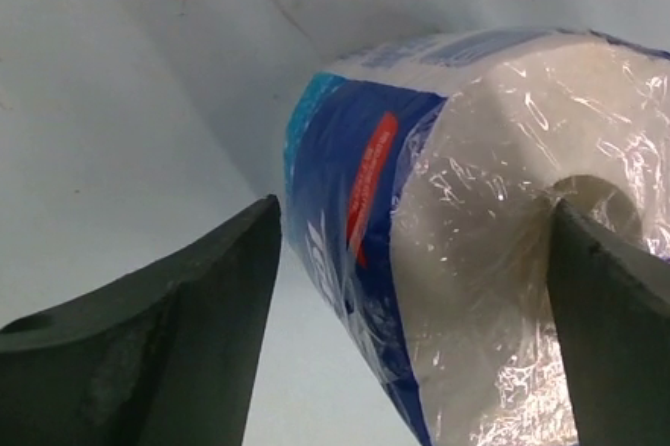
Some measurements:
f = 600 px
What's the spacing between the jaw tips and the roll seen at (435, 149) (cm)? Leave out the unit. 3.1
